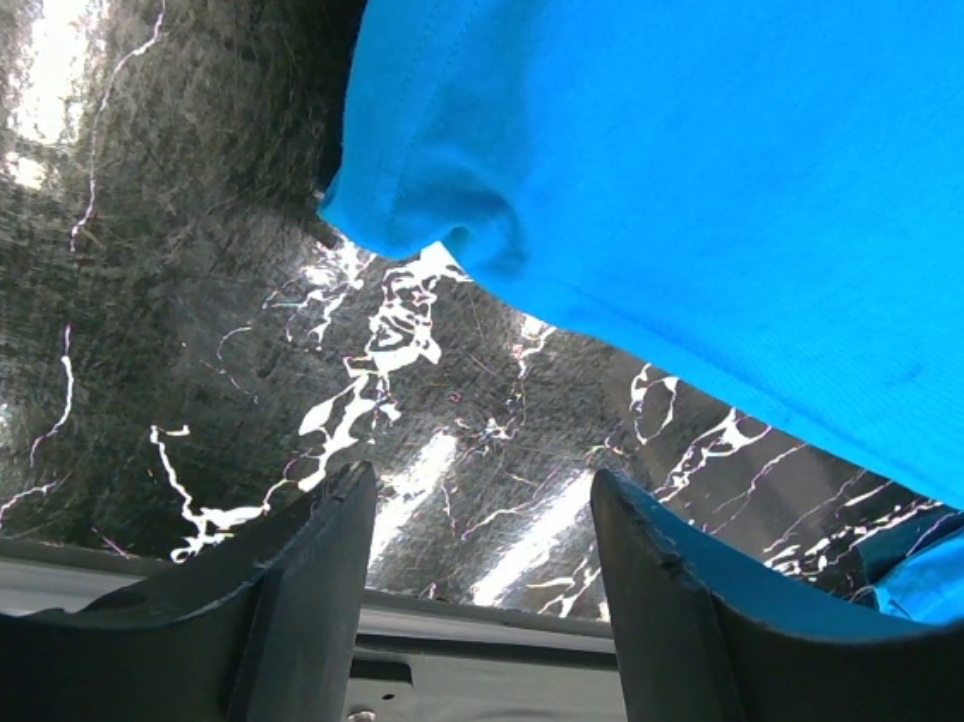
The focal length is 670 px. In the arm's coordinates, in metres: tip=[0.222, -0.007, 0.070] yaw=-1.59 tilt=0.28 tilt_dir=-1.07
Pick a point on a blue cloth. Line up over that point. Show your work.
Blue cloth: at (762, 184)
Spot straight below the gripper: (435, 324)
Gap right in the picture ≈ 0.092 m
Gap up in the picture ≈ 0.036 m
Picture right, in the arm's axes = (cos(yaw), sin(yaw)) = (cos(-1.59), sin(-1.59)) = (-0.019, -1.000)
Picture up, in the arm's axes = (-sin(yaw), cos(yaw)) = (1.000, -0.019)
Move = gap right × picture right + gap up × picture up = 0.092 × (-0.019, -1.000) + 0.036 × (1.000, -0.019) = (0.034, -0.093) m
New position = tip + move = (0.222, -0.007) + (0.034, -0.093) = (0.256, -0.100) m
Distance to move = √(0.034² + (-0.093)²) = 0.099 m
Lined up before the move (within 0.02 m)? 0.099 ≥ 0.02, so no
